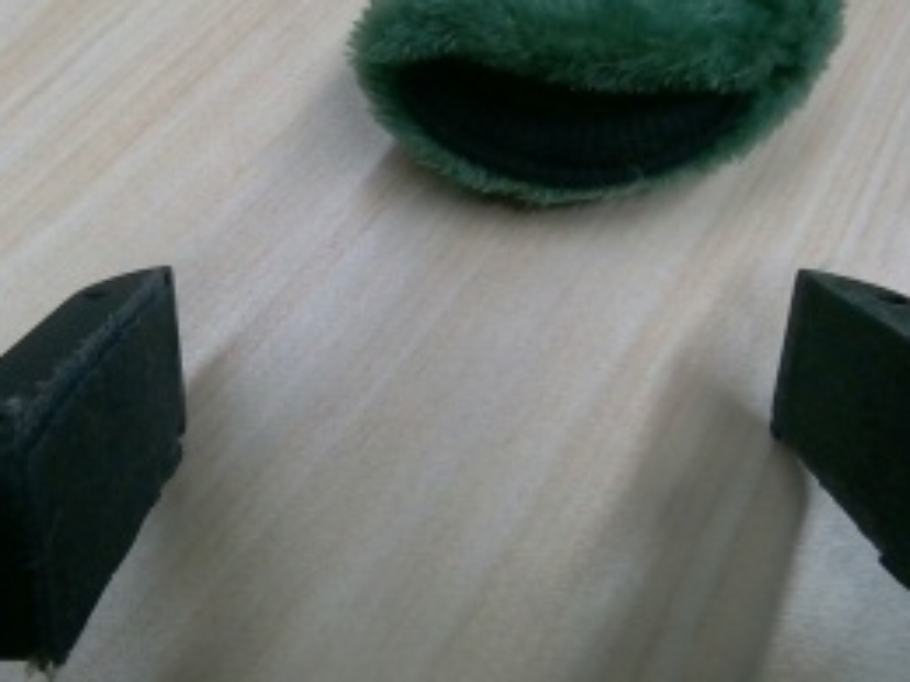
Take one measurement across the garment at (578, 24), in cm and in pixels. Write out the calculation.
Physical size ≈ 6.7 cm
Endpoints: (358, 24), (841, 24)
Size in the image = 841 - 358 = 483 px
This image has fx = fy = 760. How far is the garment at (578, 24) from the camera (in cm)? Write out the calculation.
Depth = focal length · physical size / size in the image = 760 · 6.7 / 483 = 10.5 cm
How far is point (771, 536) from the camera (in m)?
0.097
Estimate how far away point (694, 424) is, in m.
0.104
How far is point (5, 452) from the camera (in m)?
0.058
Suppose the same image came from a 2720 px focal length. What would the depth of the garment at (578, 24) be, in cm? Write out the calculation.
Depth = focal length · physical size / size in the image = 2720 · 6.7 / 483 = 37.7 cm
